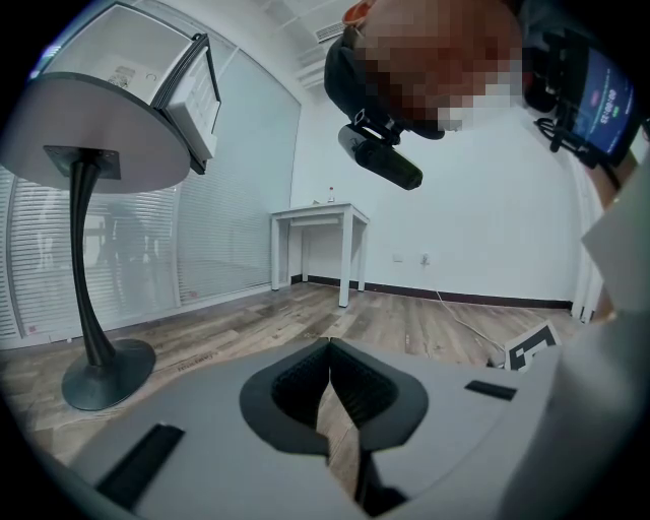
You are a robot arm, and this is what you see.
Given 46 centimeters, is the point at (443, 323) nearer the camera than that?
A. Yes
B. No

B

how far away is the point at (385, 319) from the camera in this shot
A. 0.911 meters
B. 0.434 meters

A

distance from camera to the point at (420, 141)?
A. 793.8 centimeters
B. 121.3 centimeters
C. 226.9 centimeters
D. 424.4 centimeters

B

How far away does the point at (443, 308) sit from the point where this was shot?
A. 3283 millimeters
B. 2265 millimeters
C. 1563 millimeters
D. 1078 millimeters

D

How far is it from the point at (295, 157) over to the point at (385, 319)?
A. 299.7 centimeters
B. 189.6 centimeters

B

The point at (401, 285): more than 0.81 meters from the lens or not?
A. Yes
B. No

A

